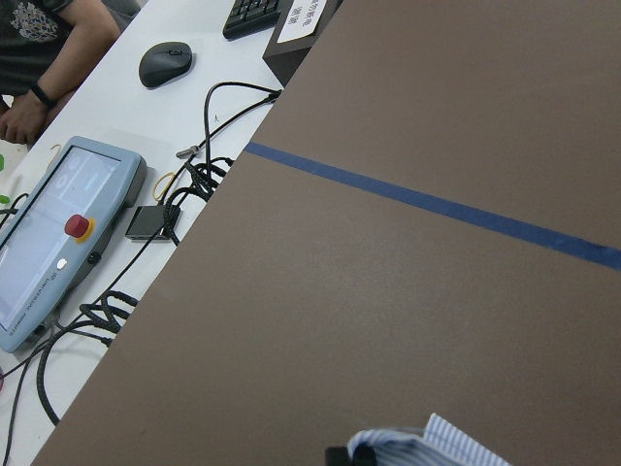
Does the camera see the spot at (473, 316) from a shorter distance than the spot at (396, 17)? Yes or no?
yes
Determine whether the spot at (556, 262) is positioned at a distance of less than 12 cm from the camera. Yes or no?
no
Camera distance of the spot at (419, 416)?
21.8 cm
distance from the spot at (197, 154) to the spot at (419, 416)?
47.5 cm
please estimate depth for the spot at (197, 154)
60.1 cm
